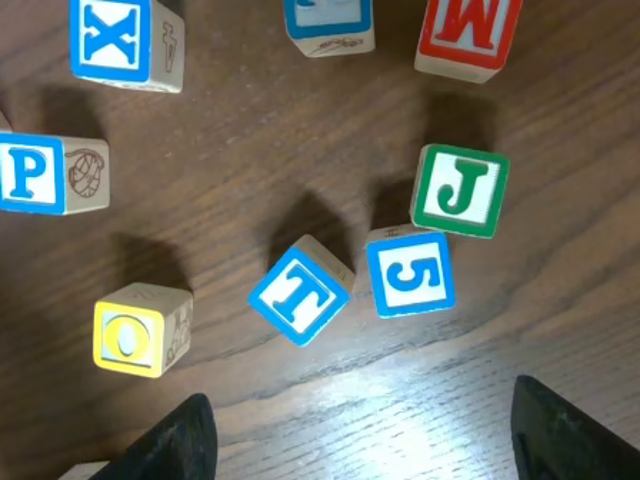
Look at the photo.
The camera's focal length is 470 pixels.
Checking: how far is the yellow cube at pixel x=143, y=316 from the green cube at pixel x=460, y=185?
Roughly 0.135 metres.
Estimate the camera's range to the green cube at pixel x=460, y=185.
Depth: 0.166 metres.
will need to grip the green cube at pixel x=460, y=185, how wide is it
I'd estimate 0.031 metres.
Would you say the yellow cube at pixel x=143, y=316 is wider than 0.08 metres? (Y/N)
N
